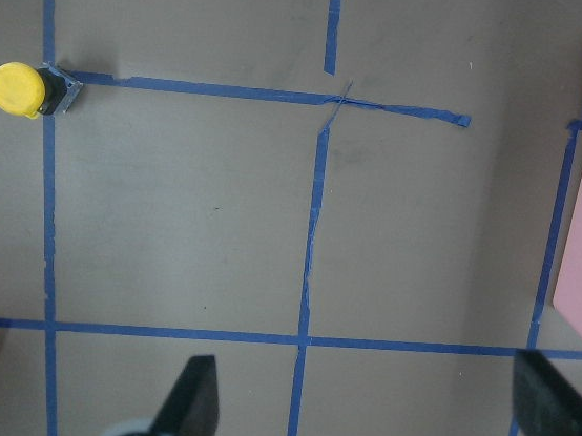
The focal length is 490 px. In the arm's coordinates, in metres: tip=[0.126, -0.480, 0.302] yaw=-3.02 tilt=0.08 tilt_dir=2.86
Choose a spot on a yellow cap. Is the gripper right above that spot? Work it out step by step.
Yellow cap: at (16, 84)
Spot straight below the gripper: (318, 207)
Gap right in the image: about -0.221 m
Gap up in the image: about 0.113 m
Image right, in the arm's axes = (cos(yaw), sin(yaw)) = (cos(-3.02), sin(-3.02)) = (-0.993, -0.121)
Image up, in the arm's axes = (-sin(yaw), cos(yaw)) = (0.121, -0.993)
Move = gap right * image right + gap up * image up = -0.221 * (-0.993, -0.121) + 0.113 * (0.121, -0.993) = (0.233, -0.085) m
Target = tip + move = (0.126, -0.480) + (0.233, -0.085) = (0.359, -0.565) m
Distance to move = sqrt(0.233^2 + (-0.085)^2) = 0.248 m
Lined up (within 0.02 m)? 0.248 >= 0.02, so no
